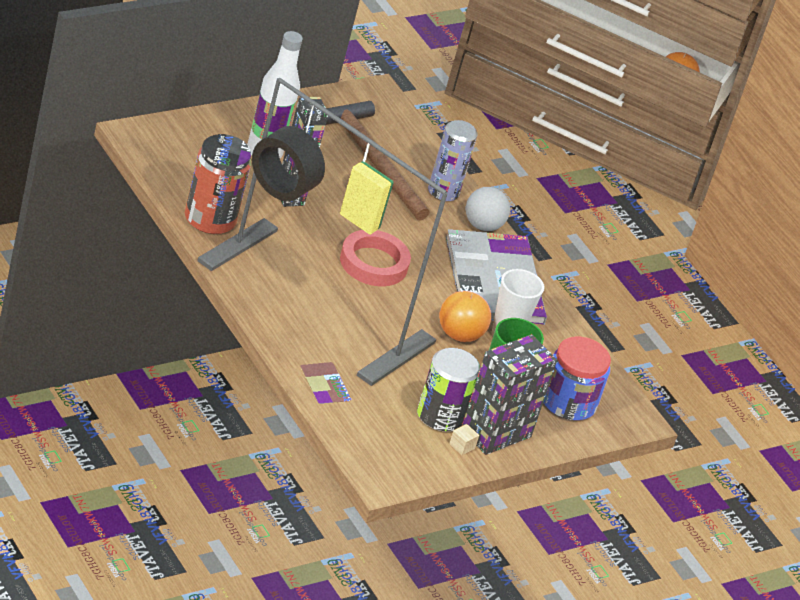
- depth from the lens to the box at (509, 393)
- 497 centimeters
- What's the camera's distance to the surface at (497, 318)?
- 522 centimeters
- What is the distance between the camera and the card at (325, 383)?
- 508 centimeters
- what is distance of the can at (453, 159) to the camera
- 543 centimeters
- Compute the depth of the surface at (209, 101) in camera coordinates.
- 576 centimeters
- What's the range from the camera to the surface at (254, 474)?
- 600 centimeters
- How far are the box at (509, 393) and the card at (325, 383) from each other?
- 30 centimeters
